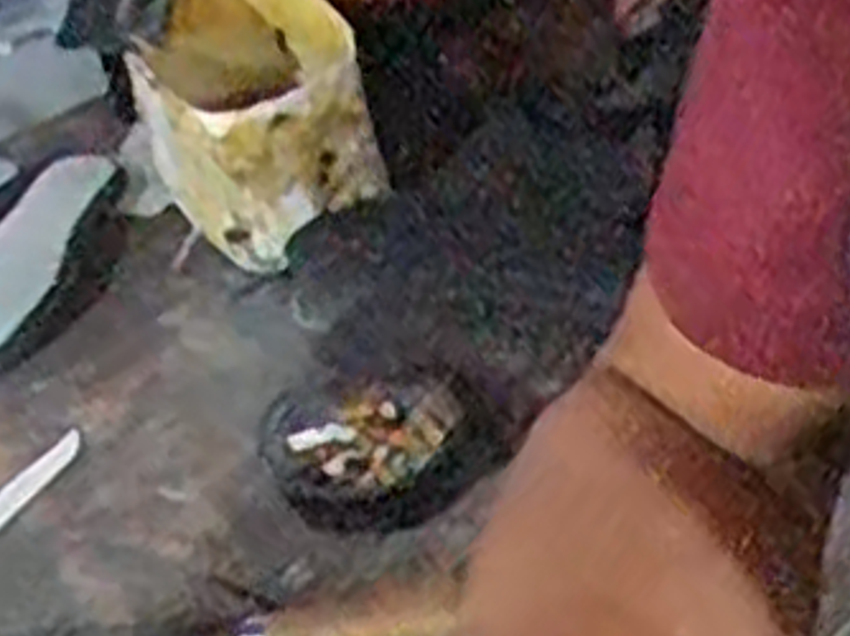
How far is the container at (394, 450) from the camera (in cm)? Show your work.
Endpoints: (261, 449), (501, 449)
Physical span ≈ 12.5 cm
Span in the image = 501 − 261 = 240 px
Focal length ≈ 1620 px
Distance = focal length × physical span ÷ span in the image = 1620 × 12.5 ÷ 240 = 84.4 cm
